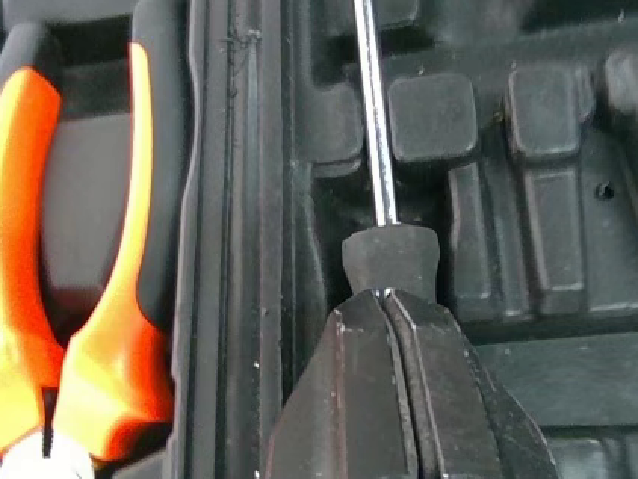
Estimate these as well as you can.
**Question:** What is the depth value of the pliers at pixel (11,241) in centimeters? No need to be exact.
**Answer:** 13 cm.

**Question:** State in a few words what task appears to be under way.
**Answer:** Gripping a screwdriver in a toolbox

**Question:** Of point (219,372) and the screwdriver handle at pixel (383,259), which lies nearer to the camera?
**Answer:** Point (219,372) is closer to the camera.

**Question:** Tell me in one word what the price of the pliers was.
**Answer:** Unknown

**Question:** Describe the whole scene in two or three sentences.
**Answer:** A black plastic tool case with molded compartments fills the view. Pliers with orange and black handles lie on the left, and a screwdriver with a shiny metal shaft lies to the right of them. Dark gripper fingers reach in from the bottom edge, over the screwdriver's handle.

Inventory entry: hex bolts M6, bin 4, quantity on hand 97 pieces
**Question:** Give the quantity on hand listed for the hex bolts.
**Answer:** 97 pieces

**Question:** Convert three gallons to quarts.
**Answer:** 12 quarts

